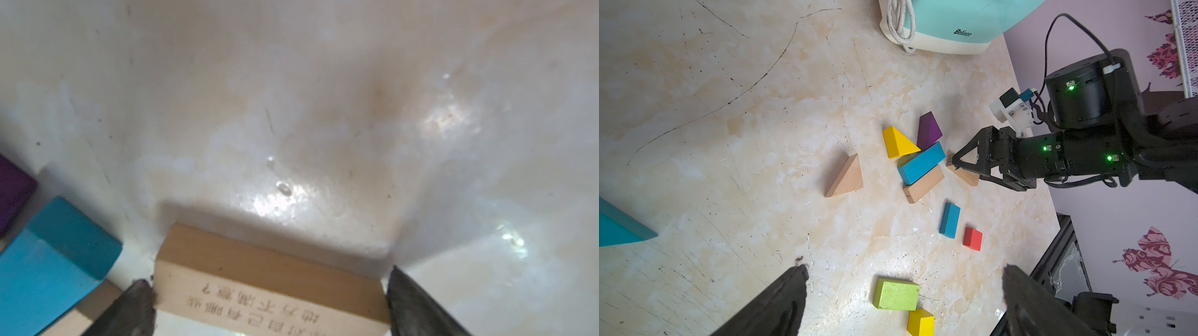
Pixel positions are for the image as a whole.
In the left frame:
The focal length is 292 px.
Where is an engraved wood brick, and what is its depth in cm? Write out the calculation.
Position in the image: (269, 304)
Edges: (154, 263), (388, 328)
Size in the image = sqrt((388 - 154)^2 + (328 - 263)^2) = 243 px
Real size ≈ 7.4 cm
Distance = focal length * real size / size in the image = 292 * 7.4 / 243 = 8.9 cm
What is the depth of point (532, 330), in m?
0.104
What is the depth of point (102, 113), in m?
0.088
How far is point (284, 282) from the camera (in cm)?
9.1
